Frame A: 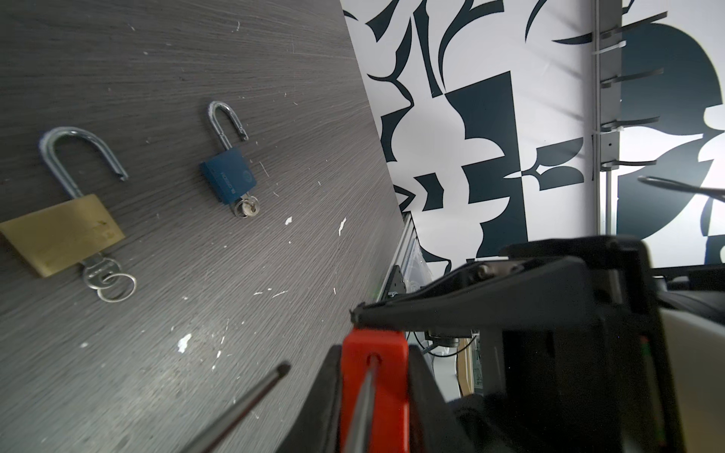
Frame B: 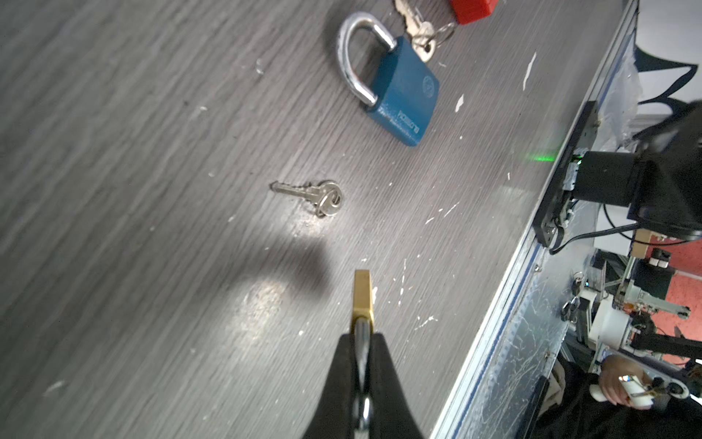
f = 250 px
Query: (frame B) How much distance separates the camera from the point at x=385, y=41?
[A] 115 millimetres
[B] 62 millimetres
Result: A
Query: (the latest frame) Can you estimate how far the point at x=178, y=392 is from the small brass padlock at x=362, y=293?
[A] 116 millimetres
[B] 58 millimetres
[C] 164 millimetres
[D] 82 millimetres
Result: D
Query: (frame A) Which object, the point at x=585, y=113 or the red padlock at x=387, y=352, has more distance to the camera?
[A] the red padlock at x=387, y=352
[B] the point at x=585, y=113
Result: B
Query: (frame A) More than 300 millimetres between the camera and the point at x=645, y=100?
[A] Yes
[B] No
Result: A
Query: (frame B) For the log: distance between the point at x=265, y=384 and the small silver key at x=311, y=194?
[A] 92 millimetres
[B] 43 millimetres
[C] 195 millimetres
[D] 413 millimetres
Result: A
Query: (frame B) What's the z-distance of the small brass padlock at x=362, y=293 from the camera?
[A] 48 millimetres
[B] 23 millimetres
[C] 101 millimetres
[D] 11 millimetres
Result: C
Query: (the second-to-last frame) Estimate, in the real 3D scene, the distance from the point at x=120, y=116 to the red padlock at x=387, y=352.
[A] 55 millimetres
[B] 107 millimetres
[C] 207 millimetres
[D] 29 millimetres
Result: C
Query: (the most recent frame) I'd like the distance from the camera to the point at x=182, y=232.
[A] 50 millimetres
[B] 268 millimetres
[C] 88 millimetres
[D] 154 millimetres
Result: C
